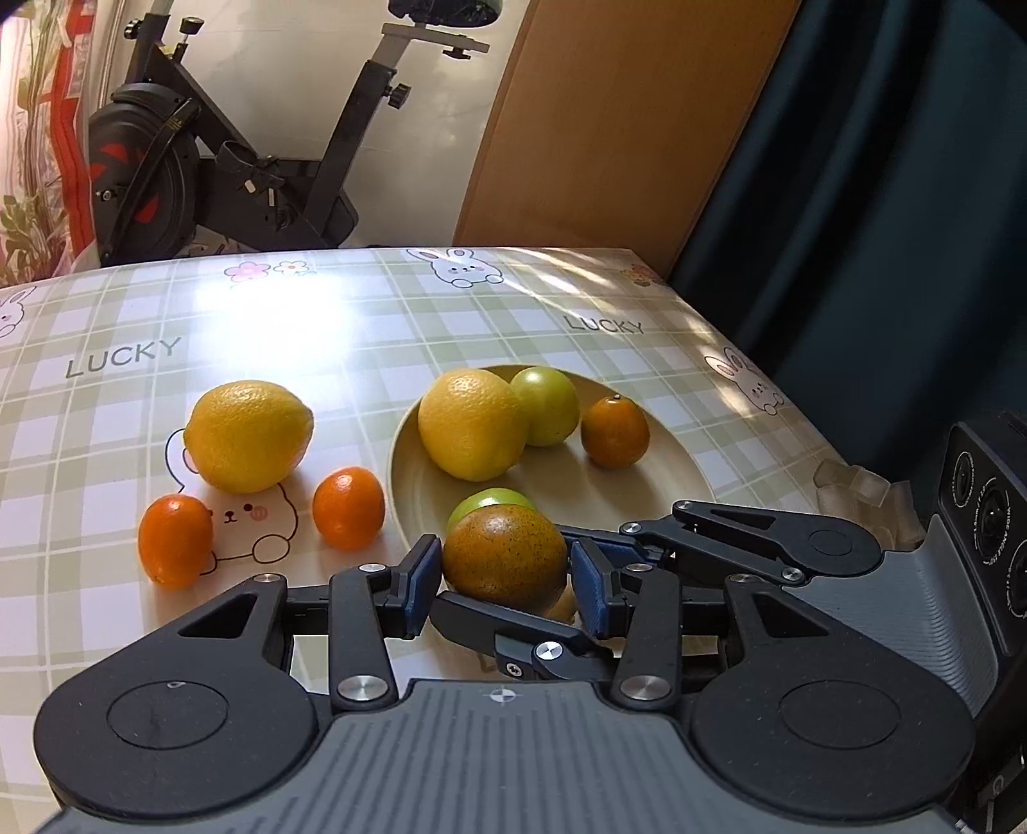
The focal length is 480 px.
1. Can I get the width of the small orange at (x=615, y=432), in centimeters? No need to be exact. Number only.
4
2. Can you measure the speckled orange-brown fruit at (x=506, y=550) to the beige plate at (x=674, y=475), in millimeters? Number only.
191
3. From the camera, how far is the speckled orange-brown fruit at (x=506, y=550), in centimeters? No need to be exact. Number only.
14
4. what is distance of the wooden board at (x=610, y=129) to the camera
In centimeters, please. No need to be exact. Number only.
50
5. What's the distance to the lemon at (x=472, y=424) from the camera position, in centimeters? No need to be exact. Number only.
23
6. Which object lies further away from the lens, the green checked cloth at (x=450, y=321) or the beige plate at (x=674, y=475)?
green checked cloth
